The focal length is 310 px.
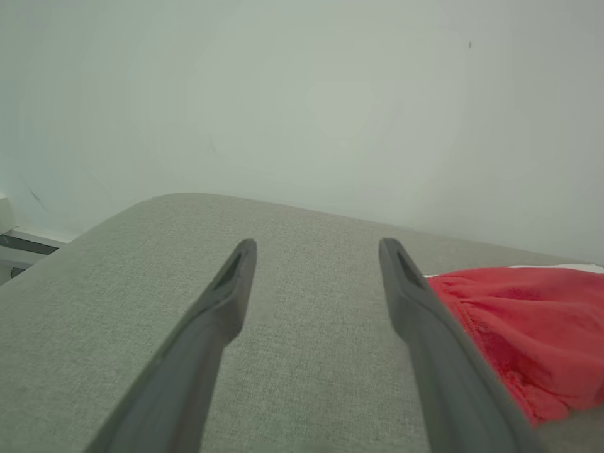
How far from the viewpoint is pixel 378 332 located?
9.16 inches

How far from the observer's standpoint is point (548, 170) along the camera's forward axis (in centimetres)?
49.2

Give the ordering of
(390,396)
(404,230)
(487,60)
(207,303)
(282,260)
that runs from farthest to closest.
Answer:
(487,60)
(404,230)
(282,260)
(390,396)
(207,303)

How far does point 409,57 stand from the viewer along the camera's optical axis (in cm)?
46.7

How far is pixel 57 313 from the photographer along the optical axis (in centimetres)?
23.8

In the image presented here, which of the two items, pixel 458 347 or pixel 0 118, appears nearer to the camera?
pixel 458 347

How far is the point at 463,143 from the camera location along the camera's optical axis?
50.3 centimetres

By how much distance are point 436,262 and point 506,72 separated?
342mm

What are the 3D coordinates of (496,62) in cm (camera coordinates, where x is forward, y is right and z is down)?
(44.7, 29.5, -25.0)

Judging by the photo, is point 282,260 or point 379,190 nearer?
point 282,260

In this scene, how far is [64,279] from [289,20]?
46.2 cm

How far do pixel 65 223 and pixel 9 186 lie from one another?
148 mm

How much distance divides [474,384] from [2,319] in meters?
0.325

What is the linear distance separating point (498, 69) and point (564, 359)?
0.441 metres

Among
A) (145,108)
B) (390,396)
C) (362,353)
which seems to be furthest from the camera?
(145,108)

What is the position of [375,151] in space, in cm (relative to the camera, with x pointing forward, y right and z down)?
(53.4, 13.0, -13.1)

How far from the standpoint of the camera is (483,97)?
46.9cm

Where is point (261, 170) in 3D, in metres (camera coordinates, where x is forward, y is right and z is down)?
(0.583, -0.075, -0.106)

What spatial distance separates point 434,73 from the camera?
1.539 feet

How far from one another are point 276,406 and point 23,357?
178mm

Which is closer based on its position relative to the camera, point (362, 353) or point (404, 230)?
point (362, 353)

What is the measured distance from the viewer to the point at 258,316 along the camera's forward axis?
9.50 inches

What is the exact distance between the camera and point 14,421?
6.49 inches
